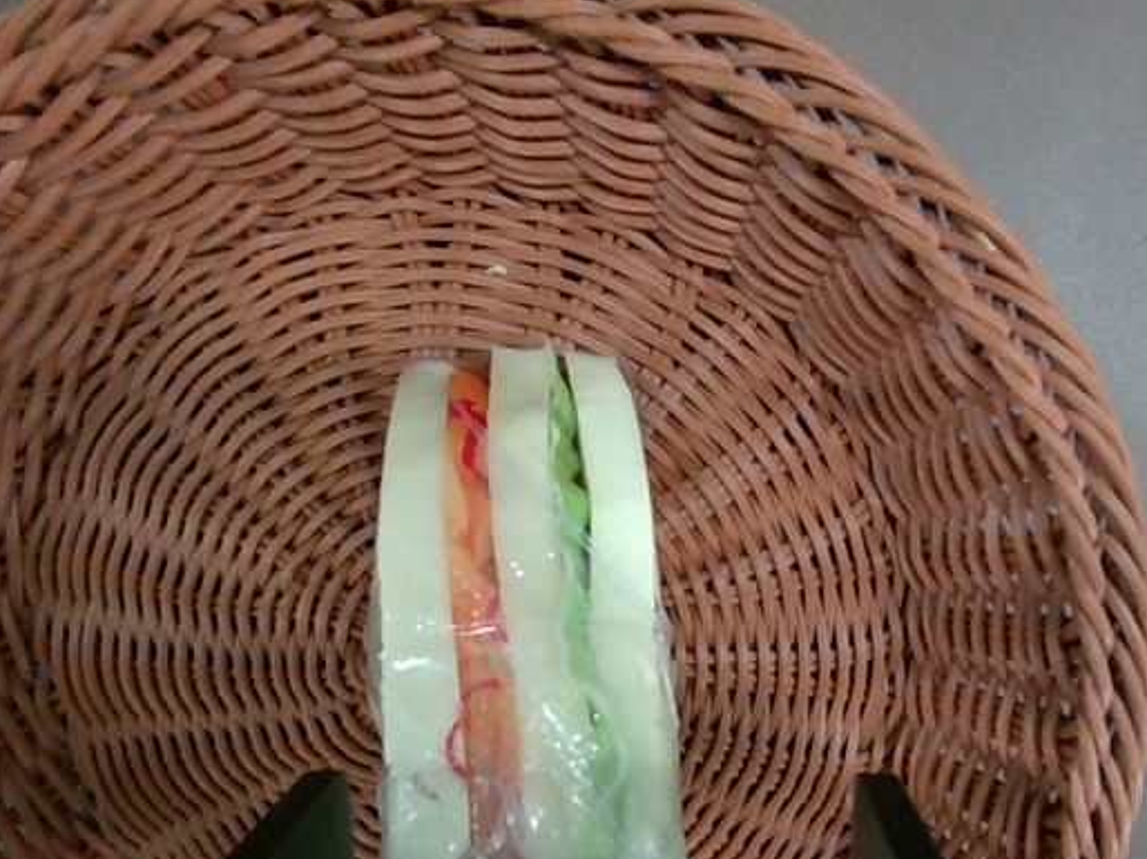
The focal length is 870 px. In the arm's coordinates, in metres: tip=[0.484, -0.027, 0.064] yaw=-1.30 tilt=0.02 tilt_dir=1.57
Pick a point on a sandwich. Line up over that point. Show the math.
Sandwich: pixel (541, 701)
Going straight down, the gripper lands at: (609, 788)
Error right in the picture ~ -0.010 m
Error up in the picture ~ 0.024 m
Picture right, in the arm's axes = (cos(yaw), sin(yaw)) = (cos(-1.30), sin(-1.30)) = (0.267, -0.964)
Picture up, in the arm's axes = (-sin(yaw), cos(yaw)) = (0.964, 0.267)
Move = error right * picture right + error up * picture up = -0.010 * (0.267, -0.964) + 0.024 * (0.964, 0.267) = (0.020, 0.016) m
Target = tip + move = (0.484, -0.027) + (0.020, 0.016) = (0.504, -0.011) m
Length of the move = sqrt(0.020**2 + 0.016**2) = 0.026 m
Lined up already (within 0.02 m)? 0.026 >= 0.02, so no
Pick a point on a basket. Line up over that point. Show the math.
Basket: pixel (891, 411)
Going straight down, the gripper lands at: (609, 788)
Error right in the picture ~ 0.060 m
Error up in the picture ~ 0.069 m
Picture right, in the arm's axes = (cos(yaw), sin(yaw)) = (cos(-1.30), sin(-1.30)) = (0.267, -0.964)
Picture up, in the arm's axes = (-sin(yaw), cos(yaw)) = (0.964, 0.267)
Move = error right * picture right + error up * picture up = 0.060 * (0.267, -0.964) + 0.069 * (0.964, 0.267) = (0.083, -0.039) m
Target = tip + move = (0.484, -0.027) + (0.083, -0.039) = (0.567, -0.066) m
Length of the move = sqrt(0.083**2 + (-0.039)**2) = 0.092 m
Lined up already (within 0.02 m)? 0.092 >= 0.02, so no
